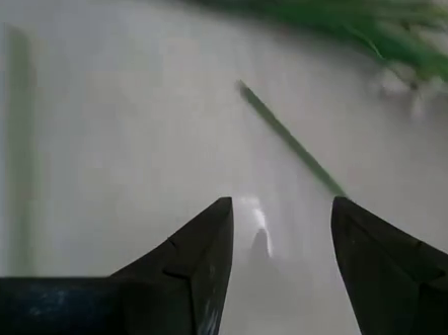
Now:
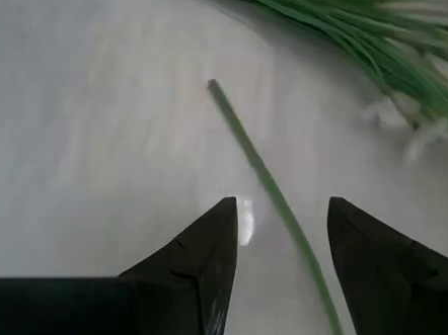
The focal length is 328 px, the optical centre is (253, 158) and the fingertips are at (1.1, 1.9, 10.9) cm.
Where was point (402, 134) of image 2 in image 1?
[405, 96]
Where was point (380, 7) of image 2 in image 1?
out of view
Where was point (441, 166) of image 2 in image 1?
[441, 117]
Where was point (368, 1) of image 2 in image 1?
out of view
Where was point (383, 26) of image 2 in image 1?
[370, 10]
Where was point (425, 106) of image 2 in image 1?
[418, 70]
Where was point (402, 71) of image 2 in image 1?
[394, 44]
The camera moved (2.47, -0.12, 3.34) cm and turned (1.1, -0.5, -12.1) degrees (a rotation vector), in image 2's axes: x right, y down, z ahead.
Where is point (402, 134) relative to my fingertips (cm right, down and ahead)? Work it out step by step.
Match in image 1: (405, 96)
Lens distortion: small
With the camera's turn undone = (405, 96) rotated by (-1.1, 0.5, 12.1) degrees = (417, 136)
Parallax in x = 417 - 402 = 15 px
Pixels from centre = 417 - 253 = 164 px
Depth = (focal length × move right - pixels from centre × move ahead) / parallax = (328 × 2.47 - 164 × 3.34) / 15 = (810.16 - 547.76) / 15 = 262.4 / 15 = 17.5 cm
Right of the camera = (x - centre x) × depth / focal length = (402 - 253) × 17.5 / 328 = 7.9 cm
Down from the camera = (y - centre y) × depth / focal length = (134 - 158) × 17.5 / 328 = -1.3 cm
Offset = (right, down, depth) - fingertips = (7.9, -1.3, 17.5) - (1.1, 1.9, 10.9) = (6.8, -3.2, 6.6) cm
Between the fingers? no
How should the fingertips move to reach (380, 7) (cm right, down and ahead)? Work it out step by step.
Match in image 1: out of view, so can't triangulate
Depth by eye ≈ 18.5 cm
Right of the camera = (x - centre x) × depth / focal length = (380 - 253) × 18.5 / 328 = 7.2 cm
Down from the camera = (y - centre y) × depth / focal length = (7 - 158) × 18.5 / 328 = -8.5 cm
Offset = (right, down, depth) - fingertips = (7.2, -8.5, 18.5) - (1.1, 1.9, 10.9) = (6.1, -10.4, 7.6) cm
Between the fingers? no
